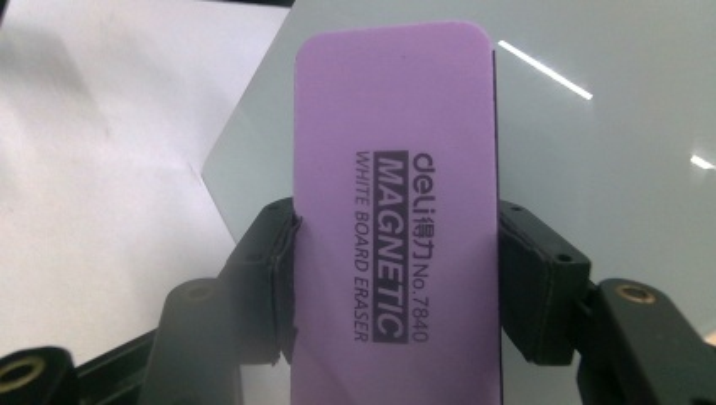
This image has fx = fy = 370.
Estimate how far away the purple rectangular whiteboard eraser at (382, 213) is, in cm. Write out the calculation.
True size ≈ 4.6 cm
Edges: (298, 213), (495, 213)
Size in the image = 495 - 298 = 197 px
Depth = focal length * true size / size in the image = 370 * 4.6 / 197 = 8.6 cm
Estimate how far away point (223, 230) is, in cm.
22.2
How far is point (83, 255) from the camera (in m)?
0.18
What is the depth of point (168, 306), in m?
0.06
